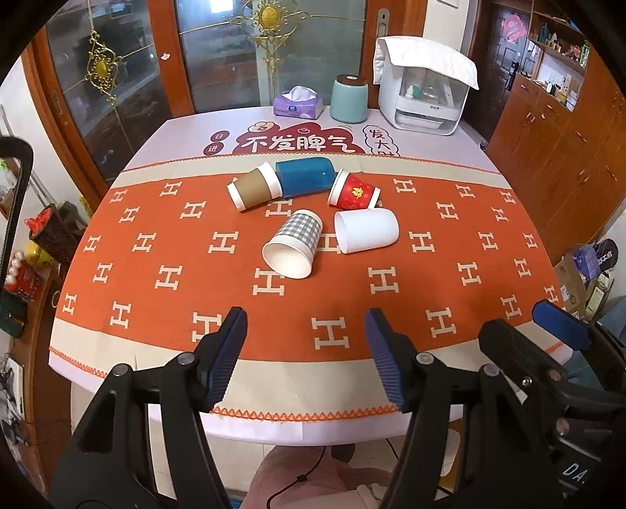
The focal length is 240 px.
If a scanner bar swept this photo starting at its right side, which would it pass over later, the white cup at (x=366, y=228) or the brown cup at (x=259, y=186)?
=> the brown cup
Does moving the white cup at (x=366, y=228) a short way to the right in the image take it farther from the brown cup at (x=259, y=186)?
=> yes
